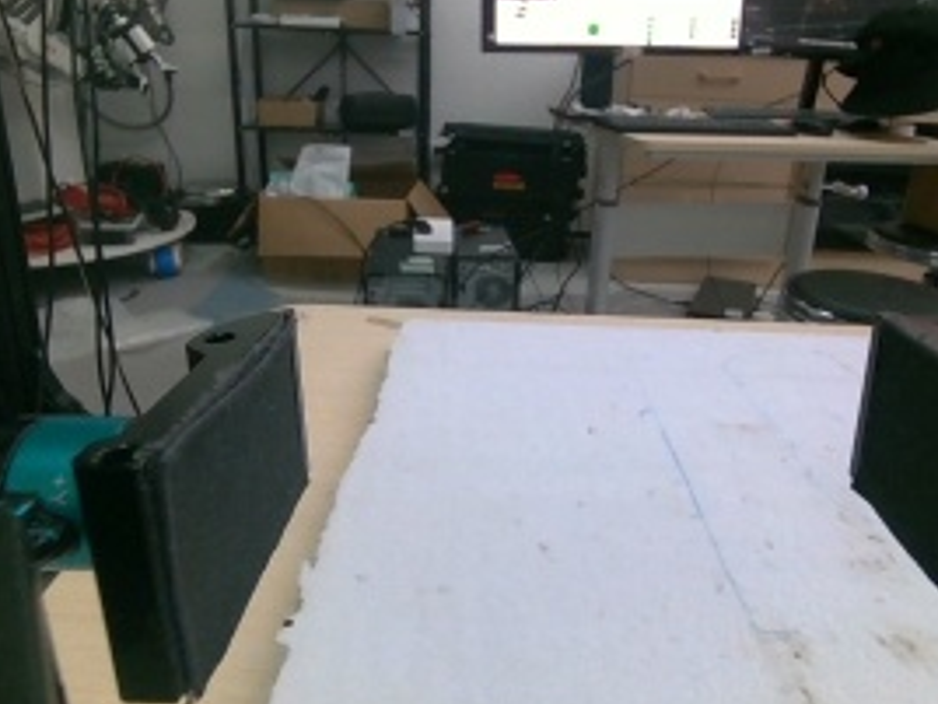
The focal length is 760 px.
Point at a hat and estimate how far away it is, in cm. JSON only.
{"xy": [911, 36], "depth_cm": 155.5}
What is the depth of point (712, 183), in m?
2.564
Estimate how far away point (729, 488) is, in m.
0.306
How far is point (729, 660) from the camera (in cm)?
21.9
